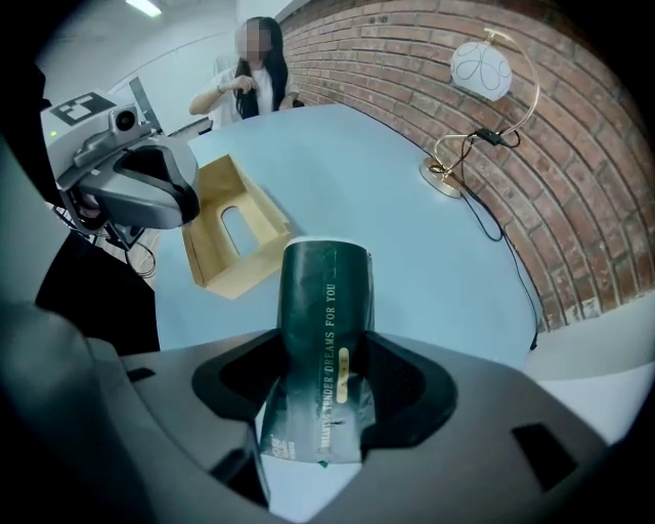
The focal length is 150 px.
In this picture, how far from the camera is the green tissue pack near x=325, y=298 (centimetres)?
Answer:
The depth is 9.0 centimetres.
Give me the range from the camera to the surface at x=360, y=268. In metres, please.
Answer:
Roughly 0.101 metres from the viewpoint.
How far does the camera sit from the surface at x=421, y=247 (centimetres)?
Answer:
The surface at x=421, y=247 sits about 26.4 centimetres away.
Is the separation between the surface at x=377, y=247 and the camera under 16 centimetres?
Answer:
no
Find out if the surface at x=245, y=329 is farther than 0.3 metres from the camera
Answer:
no
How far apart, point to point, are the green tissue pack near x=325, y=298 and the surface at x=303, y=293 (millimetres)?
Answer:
Looks like 14 millimetres.
